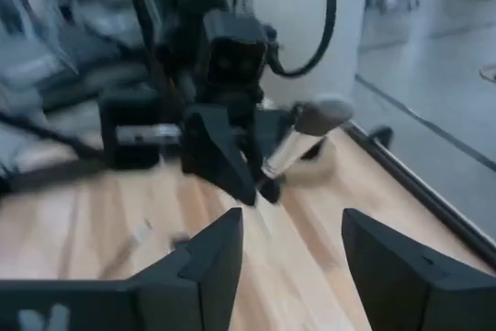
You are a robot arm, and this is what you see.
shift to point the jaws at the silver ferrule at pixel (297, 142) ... right 0.005 metres; up 0.018 metres
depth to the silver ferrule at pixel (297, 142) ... 0.136 metres
